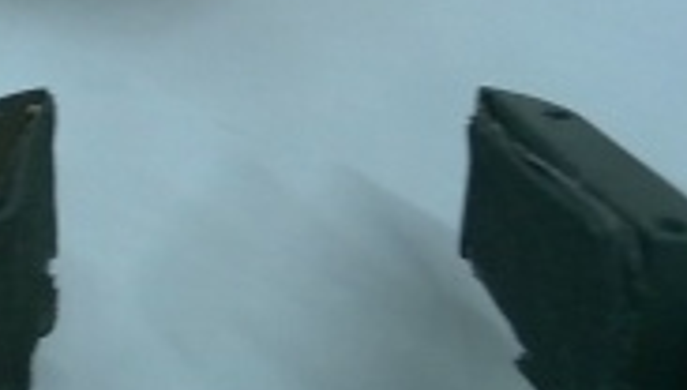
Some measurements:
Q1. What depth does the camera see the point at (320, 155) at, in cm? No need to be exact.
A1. 13

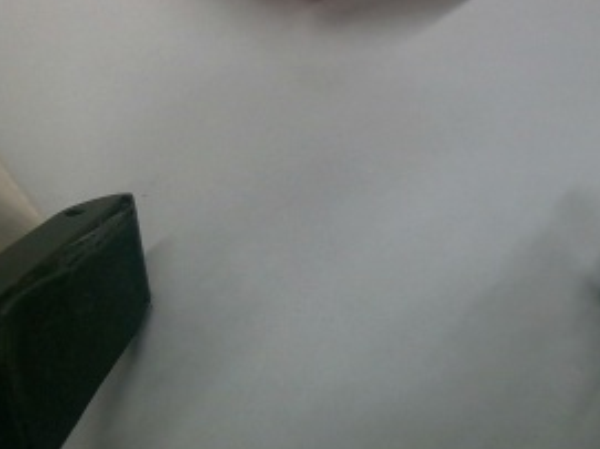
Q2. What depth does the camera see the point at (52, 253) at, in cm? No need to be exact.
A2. 7

